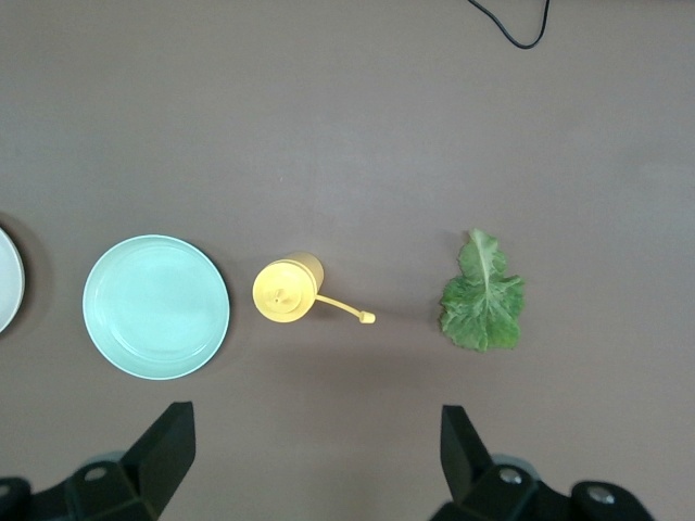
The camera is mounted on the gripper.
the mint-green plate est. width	19.8 cm.
